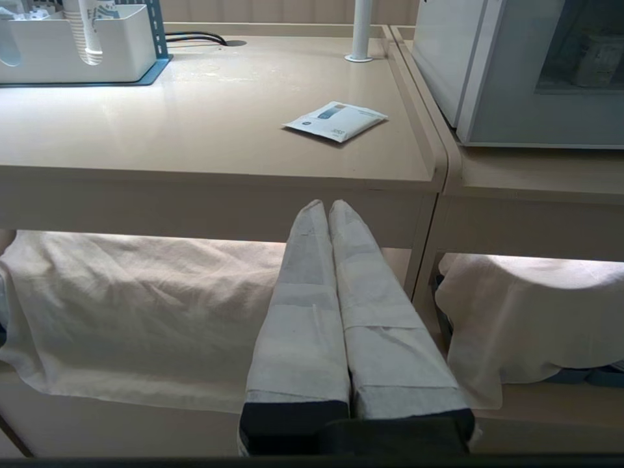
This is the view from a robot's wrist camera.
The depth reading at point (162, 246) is 83.2 centimeters.
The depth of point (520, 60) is 47.1 centimeters.
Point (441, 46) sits 63.2 centimeters from the camera.
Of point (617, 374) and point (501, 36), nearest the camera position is point (501, 36).
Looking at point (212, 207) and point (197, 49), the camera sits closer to point (212, 207).
